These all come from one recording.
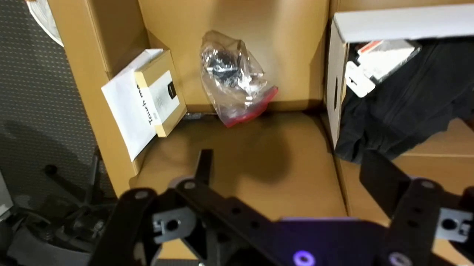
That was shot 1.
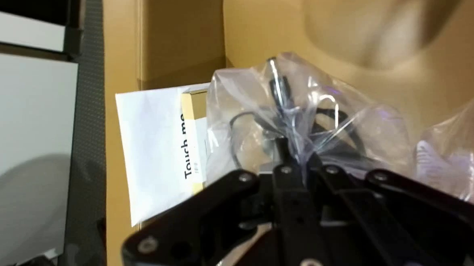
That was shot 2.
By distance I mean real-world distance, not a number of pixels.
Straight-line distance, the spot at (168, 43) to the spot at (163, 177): 245 millimetres.
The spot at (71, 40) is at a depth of 1735 millimetres.
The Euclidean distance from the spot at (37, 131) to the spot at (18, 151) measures 141 millimetres.
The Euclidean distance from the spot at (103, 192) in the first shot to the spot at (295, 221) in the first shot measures 2034 millimetres.
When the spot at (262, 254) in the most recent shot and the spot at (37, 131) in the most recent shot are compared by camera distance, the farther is the spot at (37, 131) in the most recent shot.
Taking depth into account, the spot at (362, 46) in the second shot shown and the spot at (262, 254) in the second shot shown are 563 millimetres apart.
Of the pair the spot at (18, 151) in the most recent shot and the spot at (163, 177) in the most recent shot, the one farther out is the spot at (18, 151) in the most recent shot.
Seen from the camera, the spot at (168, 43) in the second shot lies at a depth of 543 millimetres.
